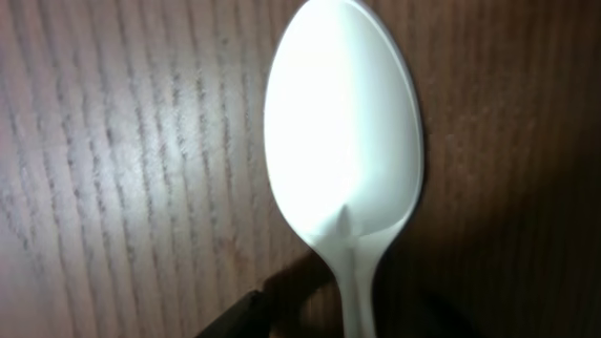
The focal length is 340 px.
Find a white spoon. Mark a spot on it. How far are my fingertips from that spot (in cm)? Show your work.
Where the fingertips would meet: pixel (335, 310), depth ≈ 9.5 cm
White spoon: pixel (342, 119), depth ≈ 8.2 cm
Ahead = object depth - fingertip depth = 8.2 - 9.5 = -1.3 cm
Right of the fingertips ≈ 0.2 cm
Down from the fingertips ≈ -5.0 cm
Total distance = √(ahead² + right² + down²) = √((-1.3)² + 0.2² + (-5.0)²) = 5.2 cm
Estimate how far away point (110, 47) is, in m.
0.08
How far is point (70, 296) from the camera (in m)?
0.10
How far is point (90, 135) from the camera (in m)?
0.09
